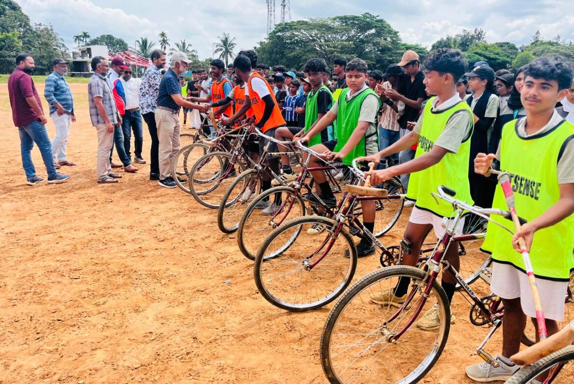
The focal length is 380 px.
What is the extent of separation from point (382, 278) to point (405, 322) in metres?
0.41

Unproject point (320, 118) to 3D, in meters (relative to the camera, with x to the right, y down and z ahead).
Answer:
(0.43, -0.96, 4.88)

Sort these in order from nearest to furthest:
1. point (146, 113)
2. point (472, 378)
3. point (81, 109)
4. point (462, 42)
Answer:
1. point (472, 378)
2. point (146, 113)
3. point (81, 109)
4. point (462, 42)

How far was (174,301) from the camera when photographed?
3457 mm

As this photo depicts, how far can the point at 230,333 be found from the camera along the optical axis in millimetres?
3021

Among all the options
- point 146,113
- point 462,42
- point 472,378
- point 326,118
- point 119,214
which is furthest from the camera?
point 462,42

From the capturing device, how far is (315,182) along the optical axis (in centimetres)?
462

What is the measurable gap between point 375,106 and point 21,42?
62010mm

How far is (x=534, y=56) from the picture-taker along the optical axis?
5056cm

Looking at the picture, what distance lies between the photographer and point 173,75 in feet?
21.1

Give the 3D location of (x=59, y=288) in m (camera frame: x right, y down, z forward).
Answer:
(-2.23, 0.94, 3.67)

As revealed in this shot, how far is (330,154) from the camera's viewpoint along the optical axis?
3691mm

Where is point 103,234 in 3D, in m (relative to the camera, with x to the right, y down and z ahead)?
(-2.41, 0.56, 4.93)

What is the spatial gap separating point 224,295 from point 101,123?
4.85 meters

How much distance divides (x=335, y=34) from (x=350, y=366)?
54.4m

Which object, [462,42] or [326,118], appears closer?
[326,118]

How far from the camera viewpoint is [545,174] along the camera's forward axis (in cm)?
194

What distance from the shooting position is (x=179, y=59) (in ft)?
21.2

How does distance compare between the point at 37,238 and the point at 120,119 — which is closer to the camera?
the point at 37,238

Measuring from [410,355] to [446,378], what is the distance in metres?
0.28

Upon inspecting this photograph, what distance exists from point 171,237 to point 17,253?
5.65 feet

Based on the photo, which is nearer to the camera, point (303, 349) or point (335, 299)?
point (303, 349)

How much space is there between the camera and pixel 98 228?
5117mm
